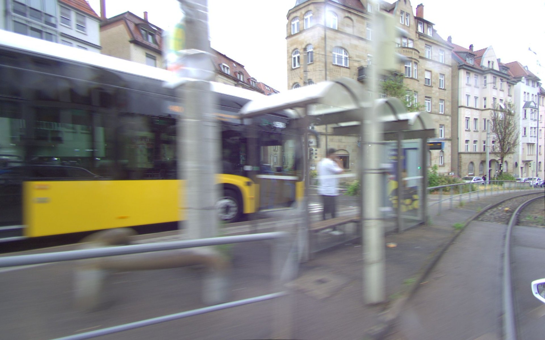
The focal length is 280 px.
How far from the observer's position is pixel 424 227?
6.17m

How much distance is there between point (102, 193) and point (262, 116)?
401 cm

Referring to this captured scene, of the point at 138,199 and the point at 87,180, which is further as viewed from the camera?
the point at 138,199

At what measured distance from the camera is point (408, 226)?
6.09 metres

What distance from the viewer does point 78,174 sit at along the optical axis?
184 inches

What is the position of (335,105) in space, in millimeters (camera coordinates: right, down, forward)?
(1161, -1213, 5312)

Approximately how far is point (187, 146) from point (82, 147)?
2537 millimetres

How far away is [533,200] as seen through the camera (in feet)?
49.3

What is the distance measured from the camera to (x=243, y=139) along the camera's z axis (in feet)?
16.7

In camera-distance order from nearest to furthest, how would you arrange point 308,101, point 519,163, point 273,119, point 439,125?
1. point 308,101
2. point 273,119
3. point 439,125
4. point 519,163

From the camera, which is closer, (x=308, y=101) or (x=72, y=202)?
(x=308, y=101)

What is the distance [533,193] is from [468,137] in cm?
2730

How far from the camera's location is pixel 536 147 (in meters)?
60.0

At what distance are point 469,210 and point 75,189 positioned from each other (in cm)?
1050

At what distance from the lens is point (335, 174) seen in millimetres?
5568

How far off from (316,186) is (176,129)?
317cm

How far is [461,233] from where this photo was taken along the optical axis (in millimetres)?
6100

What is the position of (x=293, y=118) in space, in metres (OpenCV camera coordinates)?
(0.42, -1.13, 6.11)

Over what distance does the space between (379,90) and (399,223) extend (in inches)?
168

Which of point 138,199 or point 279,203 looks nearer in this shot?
point 138,199

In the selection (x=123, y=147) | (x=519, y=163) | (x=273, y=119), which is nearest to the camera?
(x=123, y=147)

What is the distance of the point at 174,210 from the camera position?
227 inches

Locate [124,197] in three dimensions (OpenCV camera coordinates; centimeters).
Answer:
(-276, 46, 515)
